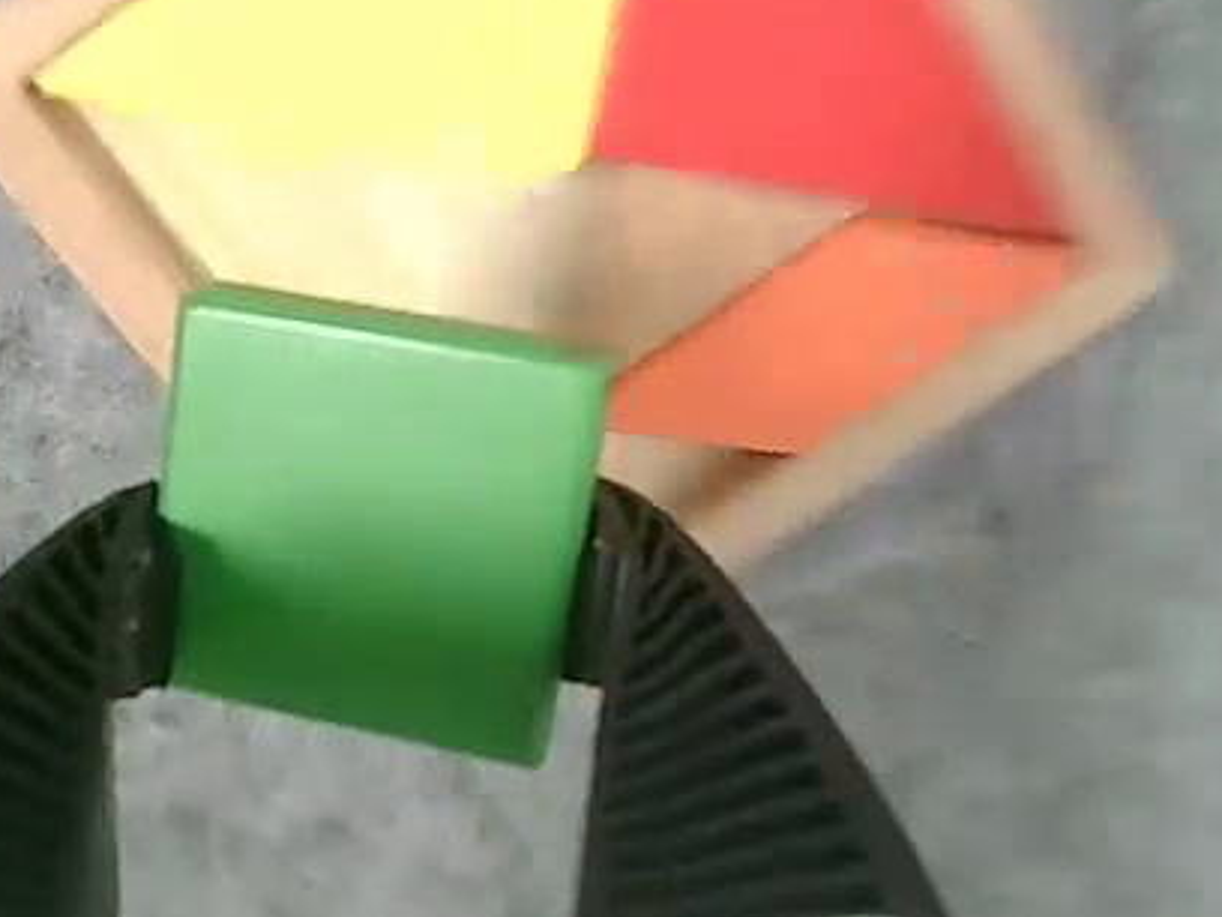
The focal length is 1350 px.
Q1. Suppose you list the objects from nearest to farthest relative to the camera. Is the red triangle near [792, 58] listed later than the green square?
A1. yes

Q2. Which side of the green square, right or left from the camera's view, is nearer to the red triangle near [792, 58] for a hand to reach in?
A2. right

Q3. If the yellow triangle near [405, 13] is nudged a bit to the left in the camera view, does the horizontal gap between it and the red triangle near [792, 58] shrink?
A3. no

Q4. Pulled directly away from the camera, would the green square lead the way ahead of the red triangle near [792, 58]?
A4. no

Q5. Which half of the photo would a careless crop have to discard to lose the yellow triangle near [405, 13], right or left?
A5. left

